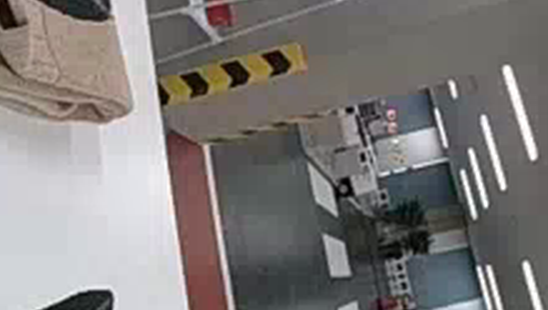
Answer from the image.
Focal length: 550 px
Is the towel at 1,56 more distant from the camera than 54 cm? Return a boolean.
false
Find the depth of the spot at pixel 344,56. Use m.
2.364 m
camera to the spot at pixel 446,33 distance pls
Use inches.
91.4 in
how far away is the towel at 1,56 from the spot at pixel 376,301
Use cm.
976.6 cm
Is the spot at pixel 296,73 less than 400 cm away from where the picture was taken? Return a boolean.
true
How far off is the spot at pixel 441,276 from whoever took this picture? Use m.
9.367 m
